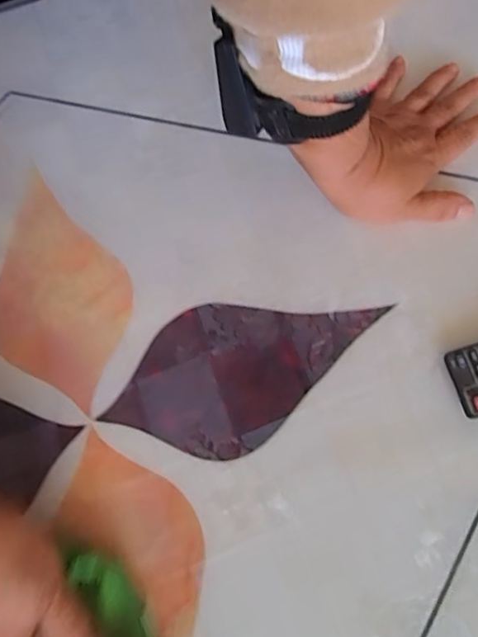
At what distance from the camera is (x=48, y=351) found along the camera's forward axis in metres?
0.402

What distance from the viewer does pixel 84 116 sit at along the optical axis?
0.455 meters

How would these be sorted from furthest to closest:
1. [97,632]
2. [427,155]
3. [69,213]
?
[69,213]
[427,155]
[97,632]

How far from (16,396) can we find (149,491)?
119 mm

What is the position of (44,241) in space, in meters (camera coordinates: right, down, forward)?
(-0.152, -0.065, 0.432)

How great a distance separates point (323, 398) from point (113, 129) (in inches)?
11.09

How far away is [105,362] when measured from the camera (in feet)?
1.299

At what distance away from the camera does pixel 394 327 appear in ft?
1.216

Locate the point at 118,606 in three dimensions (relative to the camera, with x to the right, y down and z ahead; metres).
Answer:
(-0.069, 0.166, 0.349)

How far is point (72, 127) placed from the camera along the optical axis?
45.4cm

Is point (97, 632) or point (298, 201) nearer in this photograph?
point (97, 632)

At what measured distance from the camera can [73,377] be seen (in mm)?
395

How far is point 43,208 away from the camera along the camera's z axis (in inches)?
17.35

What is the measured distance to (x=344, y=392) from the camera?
1.201 feet

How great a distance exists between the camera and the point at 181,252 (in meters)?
0.411

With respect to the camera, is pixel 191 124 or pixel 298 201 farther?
pixel 191 124

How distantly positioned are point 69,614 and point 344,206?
11.73 inches

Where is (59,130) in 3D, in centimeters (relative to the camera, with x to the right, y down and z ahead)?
(-15.2, -16.4, 45.5)

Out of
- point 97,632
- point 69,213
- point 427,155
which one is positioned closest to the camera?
point 97,632

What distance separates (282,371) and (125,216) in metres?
0.175

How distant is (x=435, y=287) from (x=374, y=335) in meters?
0.056

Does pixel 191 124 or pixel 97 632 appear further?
pixel 191 124

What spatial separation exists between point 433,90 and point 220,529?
1.168 feet
